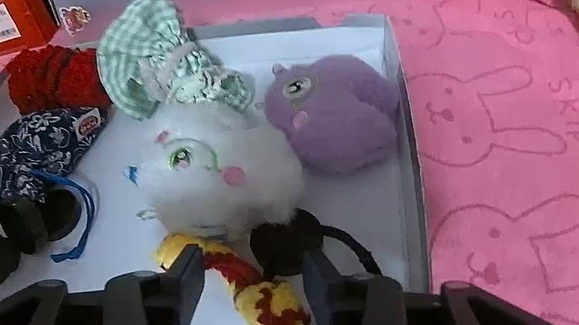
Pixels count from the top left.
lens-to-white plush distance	184 mm.
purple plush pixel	x=338, y=120
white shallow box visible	Yes.
